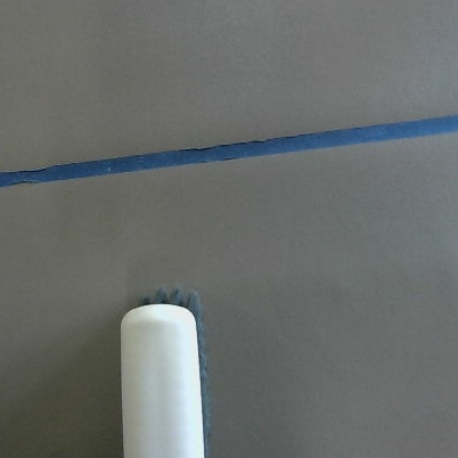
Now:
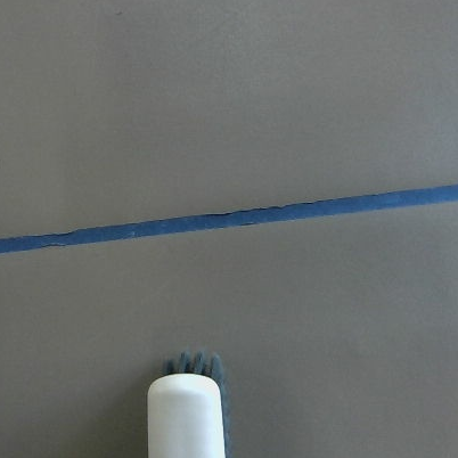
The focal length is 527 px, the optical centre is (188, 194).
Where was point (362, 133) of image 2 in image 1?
[347, 65]
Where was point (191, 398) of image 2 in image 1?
[165, 326]
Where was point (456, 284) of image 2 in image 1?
[440, 218]
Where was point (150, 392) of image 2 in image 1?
[123, 323]
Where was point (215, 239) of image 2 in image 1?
[194, 175]
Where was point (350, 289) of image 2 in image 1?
[332, 225]
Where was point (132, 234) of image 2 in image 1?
[108, 170]
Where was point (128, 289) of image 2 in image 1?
[103, 227]
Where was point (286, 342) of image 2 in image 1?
[266, 278]
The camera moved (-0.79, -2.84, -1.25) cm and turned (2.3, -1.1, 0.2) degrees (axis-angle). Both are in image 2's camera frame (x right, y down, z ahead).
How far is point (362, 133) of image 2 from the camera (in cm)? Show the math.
Same point in image 1: (347, 65)
Lens distortion: small
Corrected for the turn = (347, 65) rotated by (-2.3, 1.1, -0.2) degrees = (356, 86)
Parallax in y = 86 − 133 = -47 px
Pixels from centre = 86 − 194 = -108 px
Depth = (focal length × move down − pixels from centre × move ahead) / parallax = (527 × (-2.84) − (-108) × (-1.25)) / (-47) = (-1496.68 − 135) / (-47) = -1631.68 / (-47) = 34.7 cm
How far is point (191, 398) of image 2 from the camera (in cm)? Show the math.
Same point in image 1: (165, 326)
Lens distortion: small
Corrected for the turn = (165, 326) rotated by (-2.3, 1.1, -0.2) degrees = (175, 349)
Parallax in y = 349 − 398 = -49 px
Pixels from centre = 349 − 194 = 155 px
Depth = (focal length × move down − pixels from centre × move ahead) / parallax = (527 × (-2.84) − 155 × (-1.25)) / (-49) = (-1496.68 − (-193.75)) / (-49) = -1302.93 / (-49) = 26.6 cm
